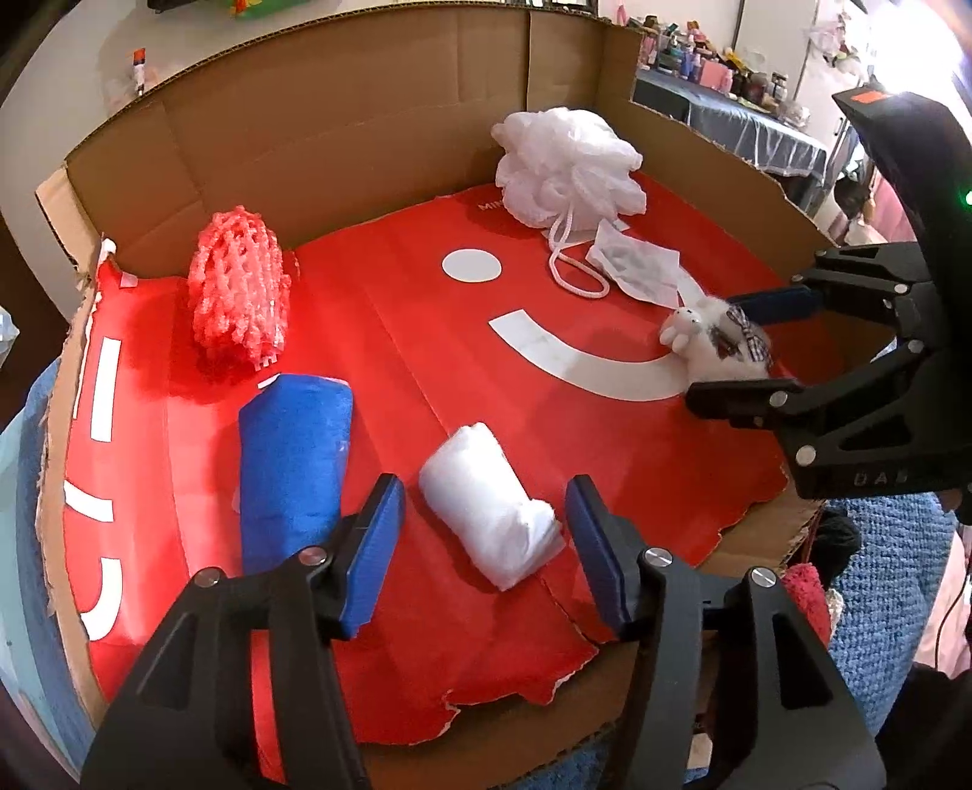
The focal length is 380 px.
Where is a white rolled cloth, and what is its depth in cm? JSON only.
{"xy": [492, 522], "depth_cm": 10.2}
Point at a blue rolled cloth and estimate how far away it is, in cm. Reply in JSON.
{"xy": [298, 468], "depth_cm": 11.5}
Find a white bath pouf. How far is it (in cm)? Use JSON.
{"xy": [568, 166], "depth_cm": 18.1}
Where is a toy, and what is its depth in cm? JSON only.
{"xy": [717, 338], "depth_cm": 15.4}
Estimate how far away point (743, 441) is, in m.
0.136
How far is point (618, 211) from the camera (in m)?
0.199
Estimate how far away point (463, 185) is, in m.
0.233
